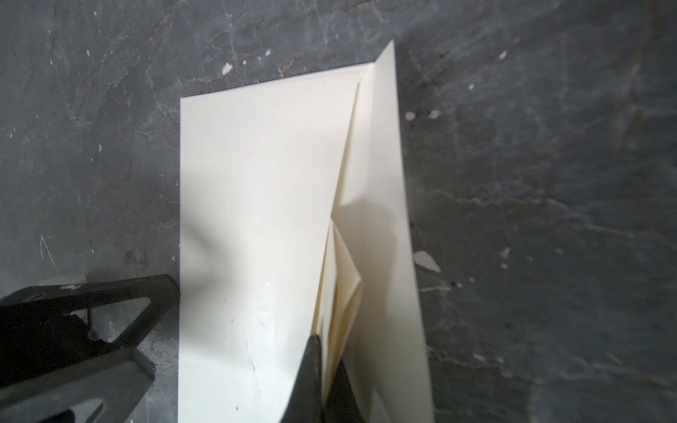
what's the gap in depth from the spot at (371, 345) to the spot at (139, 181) 2.7 inches
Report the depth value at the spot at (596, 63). 2.4 inches
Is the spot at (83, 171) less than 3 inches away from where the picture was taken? nope
